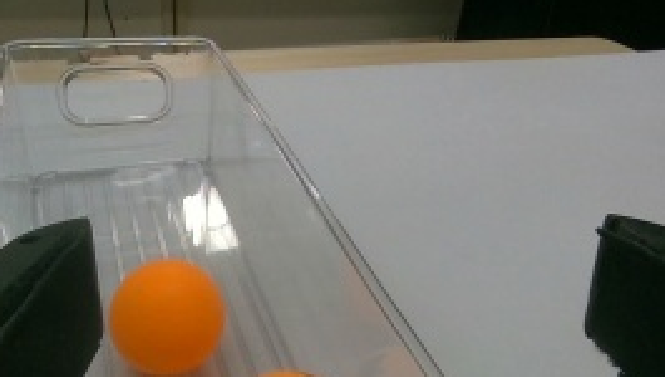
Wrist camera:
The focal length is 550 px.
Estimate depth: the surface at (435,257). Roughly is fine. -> 0.28 metres.
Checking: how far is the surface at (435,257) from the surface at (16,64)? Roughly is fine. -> 0.22 metres.
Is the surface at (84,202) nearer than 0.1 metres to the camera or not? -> No.
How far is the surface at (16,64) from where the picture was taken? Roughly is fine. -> 0.24 metres.
